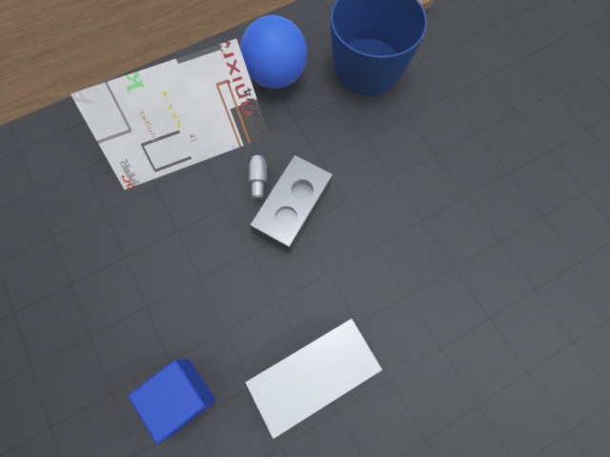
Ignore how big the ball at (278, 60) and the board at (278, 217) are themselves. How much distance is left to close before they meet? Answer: 7 centimeters
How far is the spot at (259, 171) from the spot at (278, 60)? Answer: 9 centimeters
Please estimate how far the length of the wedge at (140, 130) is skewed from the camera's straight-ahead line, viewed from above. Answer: 66 degrees
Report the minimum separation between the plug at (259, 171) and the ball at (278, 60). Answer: 6 centimeters
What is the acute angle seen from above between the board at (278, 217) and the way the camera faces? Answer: 28 degrees
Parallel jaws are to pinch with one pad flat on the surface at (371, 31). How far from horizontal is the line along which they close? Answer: 11 degrees
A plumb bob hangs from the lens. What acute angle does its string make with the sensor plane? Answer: 72 degrees
